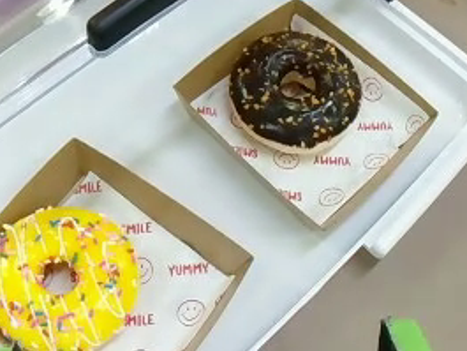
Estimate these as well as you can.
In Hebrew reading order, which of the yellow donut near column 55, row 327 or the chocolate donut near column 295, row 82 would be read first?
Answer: The chocolate donut.
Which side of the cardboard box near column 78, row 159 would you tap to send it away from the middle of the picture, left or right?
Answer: Right.
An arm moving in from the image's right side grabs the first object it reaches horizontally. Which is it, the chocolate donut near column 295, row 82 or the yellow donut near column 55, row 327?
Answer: The chocolate donut.
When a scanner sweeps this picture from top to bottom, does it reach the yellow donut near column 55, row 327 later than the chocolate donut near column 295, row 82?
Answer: Yes.
